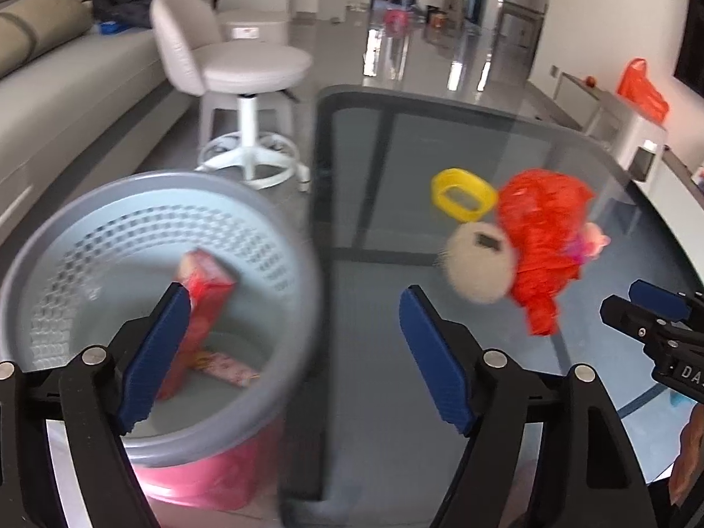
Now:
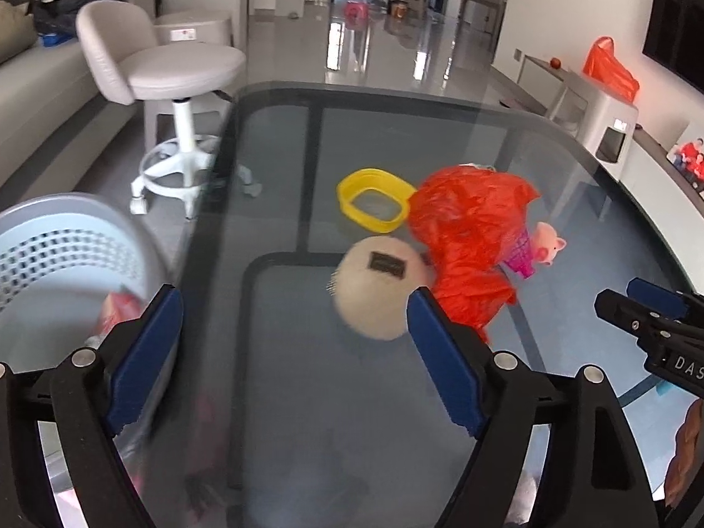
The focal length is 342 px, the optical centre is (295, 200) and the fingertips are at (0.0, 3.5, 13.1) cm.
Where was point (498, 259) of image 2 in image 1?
[567, 243]
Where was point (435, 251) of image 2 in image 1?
[517, 236]
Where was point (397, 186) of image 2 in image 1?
[476, 184]
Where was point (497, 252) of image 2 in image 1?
[567, 237]
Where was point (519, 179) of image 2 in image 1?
[580, 181]
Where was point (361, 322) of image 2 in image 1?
[471, 288]
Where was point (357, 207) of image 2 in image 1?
[448, 199]
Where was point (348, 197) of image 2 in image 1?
[438, 192]
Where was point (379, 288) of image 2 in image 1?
[485, 259]
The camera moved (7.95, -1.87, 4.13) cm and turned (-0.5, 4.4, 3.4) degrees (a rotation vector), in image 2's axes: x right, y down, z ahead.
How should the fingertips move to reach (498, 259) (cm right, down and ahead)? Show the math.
In image 1: (567, 243)
Lens distortion: large, but it mostly cancels out here
Without the rotation = (567, 243) rotated by (0.5, -4.4, -3.4) degrees = (528, 223)
Disparity in y = 223 - 259 = -36 px
Pixels from centre = 223 - 200 = 23 px
Depth = (focal length * move down - pixels from centre * move ahead) / disparity = (342 * (-1.87) - 23 * 4.13) / (-36) = (-639.54 - 94.99) / (-36) = -734.53 / (-36) = 20.4 cm
Right of the camera ~ 14.1 cm
Down from the camera ~ 4.1 cm
From the fingertips = (right, down, depth) - fingertips = (14.1, 4.1, 20.4) - (0.0, 3.5, 13.1) = (14.1, 0.6, 7.3) cm
Would the fingertips close on that exact spot? no
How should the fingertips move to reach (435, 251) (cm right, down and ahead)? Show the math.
In image 1: (517, 236)
Lens distortion: too large to triangulate
Depth by eye ~ 23.1 cm
Right of the camera ~ 10.2 cm
Down from the camera ~ 3.7 cm
From the fingertips = (right, down, depth) - fingertips = (10.2, 3.7, 23.1) - (0.0, 3.5, 13.1) = (10.2, 0.2, 10.0) cm
Would the fingertips close on that exact spot? no
